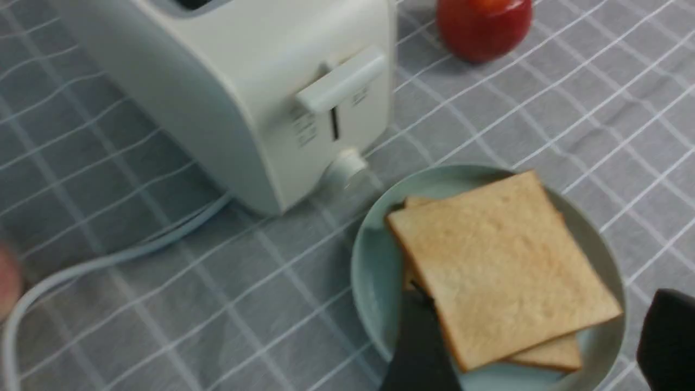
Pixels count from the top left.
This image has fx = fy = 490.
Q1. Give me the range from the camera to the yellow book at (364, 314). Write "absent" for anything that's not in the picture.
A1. absent

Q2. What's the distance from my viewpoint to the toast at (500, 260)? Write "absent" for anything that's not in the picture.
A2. 12.3 inches

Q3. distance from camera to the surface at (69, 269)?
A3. 12.6 inches

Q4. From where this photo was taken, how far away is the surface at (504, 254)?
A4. 12.3 inches

